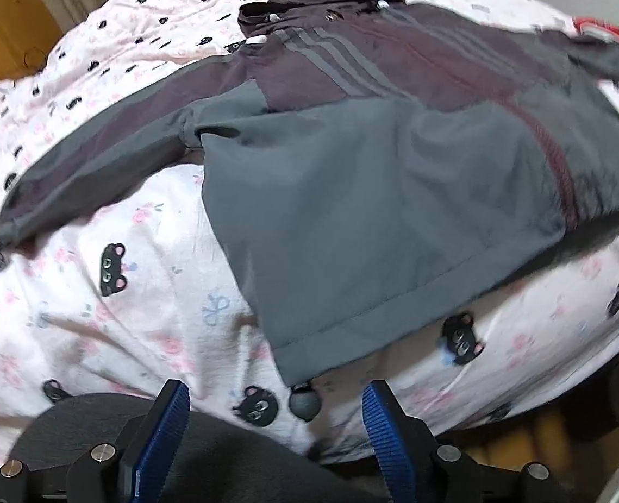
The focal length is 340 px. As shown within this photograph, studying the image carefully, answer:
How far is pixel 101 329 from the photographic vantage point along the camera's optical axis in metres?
0.149

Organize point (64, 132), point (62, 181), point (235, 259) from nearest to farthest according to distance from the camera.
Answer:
point (235, 259)
point (62, 181)
point (64, 132)

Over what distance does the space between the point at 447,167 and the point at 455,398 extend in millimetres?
130

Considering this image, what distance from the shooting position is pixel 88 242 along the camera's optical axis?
175 millimetres

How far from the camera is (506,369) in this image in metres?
0.170

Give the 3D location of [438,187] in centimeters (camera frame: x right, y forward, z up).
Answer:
(5.9, 14.3, 3.1)

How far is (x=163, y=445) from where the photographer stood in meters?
0.072

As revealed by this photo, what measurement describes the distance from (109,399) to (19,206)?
186mm

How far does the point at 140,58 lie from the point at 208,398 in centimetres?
62.5

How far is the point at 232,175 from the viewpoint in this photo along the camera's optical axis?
0.152 metres

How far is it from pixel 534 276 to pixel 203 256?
7.68 inches

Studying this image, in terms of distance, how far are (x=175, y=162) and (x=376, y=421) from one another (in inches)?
7.21

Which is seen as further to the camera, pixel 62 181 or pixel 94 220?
pixel 62 181

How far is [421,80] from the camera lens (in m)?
0.201

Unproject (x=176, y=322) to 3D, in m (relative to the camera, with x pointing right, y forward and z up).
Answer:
(-0.068, 0.158, -0.035)

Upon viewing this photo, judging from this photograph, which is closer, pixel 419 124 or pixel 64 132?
pixel 419 124

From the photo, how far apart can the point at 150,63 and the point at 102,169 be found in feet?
1.332

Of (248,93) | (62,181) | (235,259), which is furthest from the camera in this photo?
(62,181)

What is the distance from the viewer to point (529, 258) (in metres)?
0.133

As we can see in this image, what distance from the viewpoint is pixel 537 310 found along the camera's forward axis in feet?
0.566

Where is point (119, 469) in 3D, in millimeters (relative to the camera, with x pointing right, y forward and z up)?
(-44, 56, -50)

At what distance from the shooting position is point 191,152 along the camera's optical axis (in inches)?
7.78
